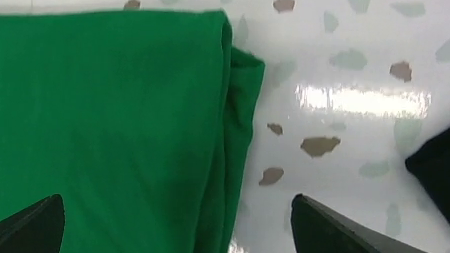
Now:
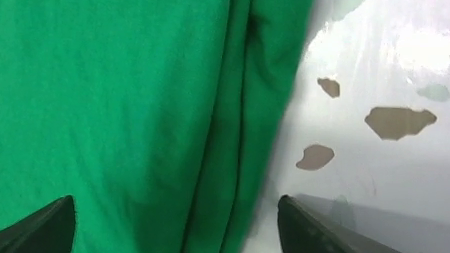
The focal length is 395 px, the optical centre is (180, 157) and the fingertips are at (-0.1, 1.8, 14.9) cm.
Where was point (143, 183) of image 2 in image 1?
[163, 220]
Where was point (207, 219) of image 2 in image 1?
[210, 233]
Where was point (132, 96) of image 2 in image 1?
[139, 150]
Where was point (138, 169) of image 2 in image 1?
[157, 210]
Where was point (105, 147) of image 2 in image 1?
[115, 197]
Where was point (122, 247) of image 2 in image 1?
out of view
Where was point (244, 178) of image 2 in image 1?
[230, 198]
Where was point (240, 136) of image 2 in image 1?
[226, 168]
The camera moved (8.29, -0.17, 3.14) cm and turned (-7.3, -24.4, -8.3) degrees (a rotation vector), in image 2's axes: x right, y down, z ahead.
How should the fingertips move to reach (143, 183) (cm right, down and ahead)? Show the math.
In image 1: (163, 220)
Lens distortion: small
With the camera's turn undone = (163, 220) rotated by (7.3, 24.4, 8.3) degrees = (332, 181)
Shift in x = 332 − 143 = 189 px
Pixels from centre = 332 − 180 = 152 px
Depth = (focal length × move right − pixels from centre × move ahead) / shift = (395 × 8.29 − 152 × 3.14) / 189 = (3274.55 − 477.28) / 189 = 2797.27 / 189 = 14.8 cm
Right of the camera = (x − centre x) × depth / focal length = (143 − 180) × 14.8 / 395 = -1.4 cm
Down from the camera = (y − centre y) × depth / focal length = (183 − 157) × 14.8 / 395 = 1.0 cm
From the fingertips = (right, down, depth) − fingertips = (-1.4, 1.0, 14.8) − (-0.1, 1.8, 14.9) = (-1.3, -0.8, -0.1) cm
Between the fingers? maybe
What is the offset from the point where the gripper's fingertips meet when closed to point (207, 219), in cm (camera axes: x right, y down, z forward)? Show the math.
In image 1: (210, 233)
Lens distortion: small
With the camera's turn undone = (210, 233) rotated by (7.3, 24.4, 8.3) degrees = (384, 205)
Shift in x = 384 − 207 = 177 px
Pixels from centre = 384 − 180 = 204 px
Depth = (focal length × move right − pixels from centre × move ahead) / shift = (395 × 8.29 − 204 × 3.14) / 177 = (3274.55 − 640.56) / 177 = 2633.99 / 177 = 14.9 cm
Right of the camera = (x − centre x) × depth / focal length = (207 − 180) × 14.9 / 395 = 1.0 cm
Down from the camera = (y − centre y) × depth / focal length = (219 − 157) × 14.9 / 395 = 2.3 cm
From the fingertips = (right, down, depth) − fingertips = (1.0, 2.3, 14.9) − (-0.1, 1.8, 14.9) = (1.1, 0.5, 0.0) cm
Between the fingers? yes
